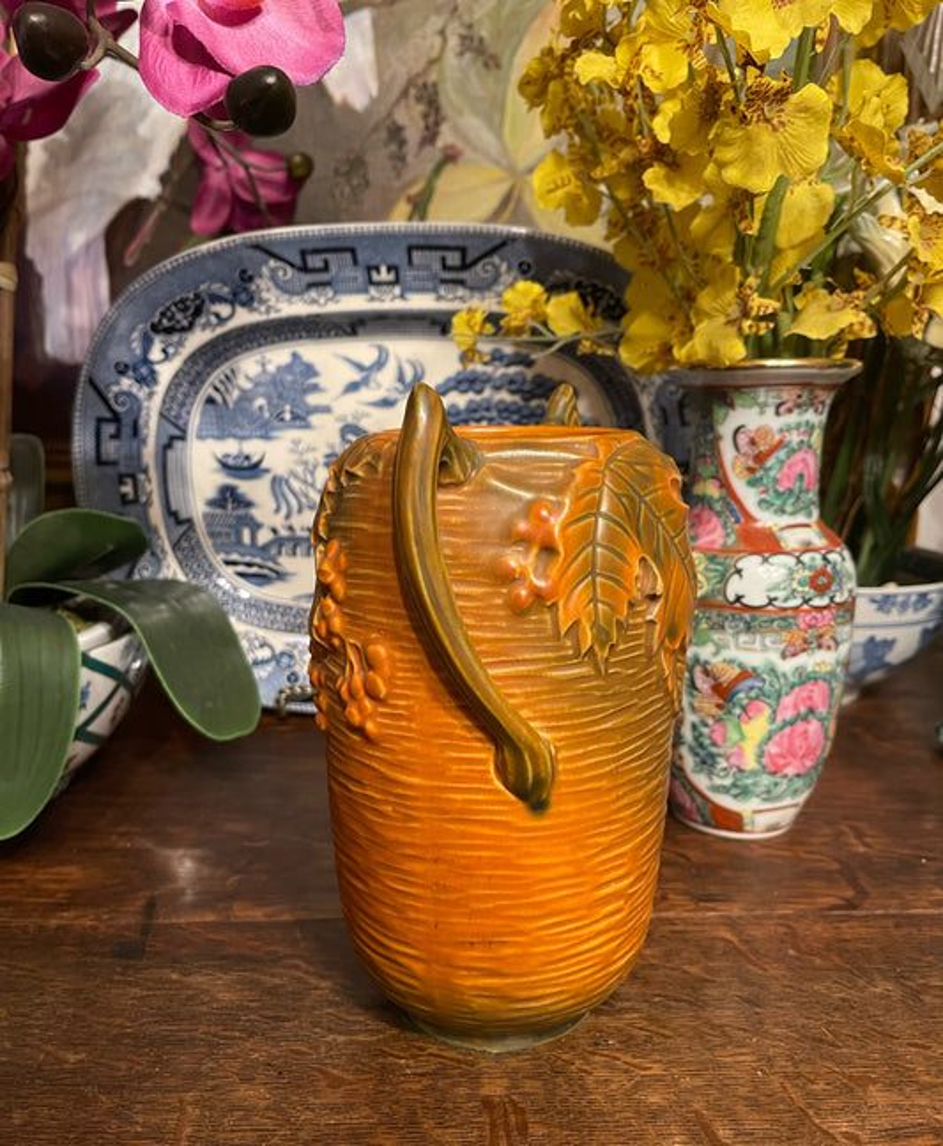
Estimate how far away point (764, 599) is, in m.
0.50
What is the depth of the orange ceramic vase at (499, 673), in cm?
32.0
